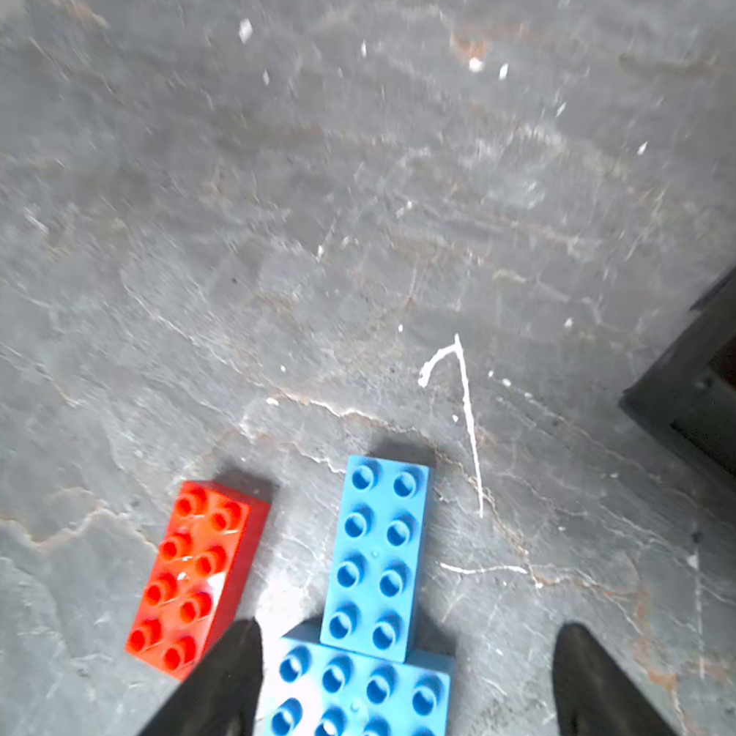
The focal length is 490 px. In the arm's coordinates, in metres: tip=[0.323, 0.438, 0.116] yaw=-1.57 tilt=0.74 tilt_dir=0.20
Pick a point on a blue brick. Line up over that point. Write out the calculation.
Blue brick: pixel (373, 581)
Where the gripper would land: (452, 571)
Gap right in the picture ≈ -0.027 m
Gap up in the picture ≈ -0.001 m
Picture right, in the arm's axes = (cos(yaw), sin(yaw)) = (cos(-1.57), sin(-1.57)) = (0.001, -1.000)
Picture up, in the arm's axes = (-sin(yaw), cos(yaw)) = (1.000, 0.001)
Move = gap right × picture right + gap up × picture up = -0.027 × (0.001, -1.000) + (-0.001) × (1.000, 0.001) = (-0.001, 0.027) m
Target = tip + move = (0.323, 0.438) + (-0.001, 0.027) = (0.322, 0.465) m
Distance to move = √((-0.001)² + 0.027²) = 0.027 m
Lined up to begin with (within 0.02 m)? 0.027 ≥ 0.02, so no
